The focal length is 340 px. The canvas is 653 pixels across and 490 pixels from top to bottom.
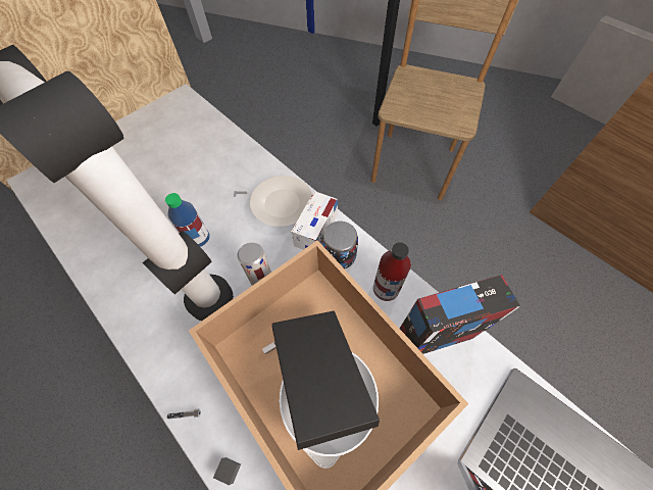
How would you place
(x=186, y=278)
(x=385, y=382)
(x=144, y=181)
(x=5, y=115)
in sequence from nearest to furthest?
(x=5, y=115)
(x=186, y=278)
(x=385, y=382)
(x=144, y=181)

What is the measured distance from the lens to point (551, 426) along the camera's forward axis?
642 millimetres

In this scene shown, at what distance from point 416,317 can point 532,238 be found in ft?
4.899

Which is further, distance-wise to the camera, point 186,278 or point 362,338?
point 362,338

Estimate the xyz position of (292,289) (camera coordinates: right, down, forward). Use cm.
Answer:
(-7.8, 10.2, 79.1)

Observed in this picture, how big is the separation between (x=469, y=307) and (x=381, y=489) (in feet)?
0.995

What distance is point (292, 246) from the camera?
2.786 ft

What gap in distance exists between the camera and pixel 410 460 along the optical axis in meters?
0.527

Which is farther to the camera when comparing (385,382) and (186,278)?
(385,382)

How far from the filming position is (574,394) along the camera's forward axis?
4.627ft

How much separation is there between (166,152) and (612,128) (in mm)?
1600

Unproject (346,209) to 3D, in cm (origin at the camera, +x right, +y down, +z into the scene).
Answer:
(10.8, -19.1, 187.2)

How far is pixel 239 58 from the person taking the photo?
254.4cm

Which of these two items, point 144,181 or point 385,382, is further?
point 144,181

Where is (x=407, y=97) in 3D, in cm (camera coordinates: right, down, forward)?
(38.1, -69.3, 162.2)

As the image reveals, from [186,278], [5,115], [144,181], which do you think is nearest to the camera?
[5,115]

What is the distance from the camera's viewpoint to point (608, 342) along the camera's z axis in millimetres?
1510

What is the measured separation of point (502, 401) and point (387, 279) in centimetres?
32.0

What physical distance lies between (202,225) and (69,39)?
589 mm

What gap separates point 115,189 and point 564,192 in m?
1.841

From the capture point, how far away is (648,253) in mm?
1516

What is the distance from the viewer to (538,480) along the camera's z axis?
0.601 m

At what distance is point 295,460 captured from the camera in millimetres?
628
